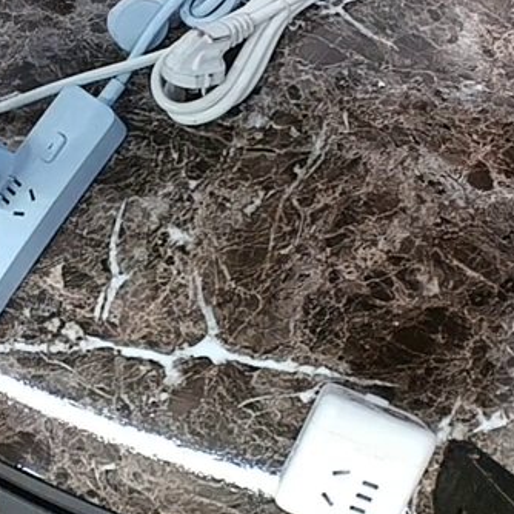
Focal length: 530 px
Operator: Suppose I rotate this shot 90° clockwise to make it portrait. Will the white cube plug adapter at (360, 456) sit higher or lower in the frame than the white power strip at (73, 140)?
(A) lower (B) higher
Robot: A
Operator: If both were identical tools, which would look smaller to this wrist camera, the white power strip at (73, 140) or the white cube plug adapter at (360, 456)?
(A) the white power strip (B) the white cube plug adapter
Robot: A
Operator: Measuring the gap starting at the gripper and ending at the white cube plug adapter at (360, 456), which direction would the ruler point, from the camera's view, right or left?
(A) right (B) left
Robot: A
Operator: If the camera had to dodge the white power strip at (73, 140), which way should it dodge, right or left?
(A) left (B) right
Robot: B
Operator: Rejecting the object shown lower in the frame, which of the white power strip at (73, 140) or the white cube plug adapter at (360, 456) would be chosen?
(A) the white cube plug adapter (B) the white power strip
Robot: B
